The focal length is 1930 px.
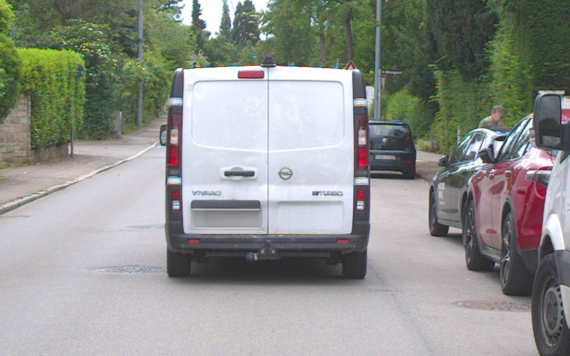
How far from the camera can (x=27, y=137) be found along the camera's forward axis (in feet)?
166

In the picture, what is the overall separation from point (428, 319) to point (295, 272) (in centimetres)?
410

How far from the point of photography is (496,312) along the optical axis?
15.0 meters

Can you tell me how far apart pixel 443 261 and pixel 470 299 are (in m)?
4.17

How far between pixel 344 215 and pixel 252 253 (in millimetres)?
849

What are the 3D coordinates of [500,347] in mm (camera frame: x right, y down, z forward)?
(1427, 1113, 12790)

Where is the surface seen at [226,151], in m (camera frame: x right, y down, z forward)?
(-0.50, -0.23, 16.59)

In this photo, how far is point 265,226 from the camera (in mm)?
16589

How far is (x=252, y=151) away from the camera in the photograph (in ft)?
54.4

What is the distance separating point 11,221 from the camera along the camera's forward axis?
27.3 metres

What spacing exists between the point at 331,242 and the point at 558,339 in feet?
15.8

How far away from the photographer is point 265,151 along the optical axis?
16573mm

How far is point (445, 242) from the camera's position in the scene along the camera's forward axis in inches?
913

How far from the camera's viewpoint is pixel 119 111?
7674cm

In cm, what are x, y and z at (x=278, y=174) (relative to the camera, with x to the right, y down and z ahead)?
(-6, -3, 1655)

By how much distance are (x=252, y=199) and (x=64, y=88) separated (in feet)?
120

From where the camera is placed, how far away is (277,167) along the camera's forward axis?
16.5 metres
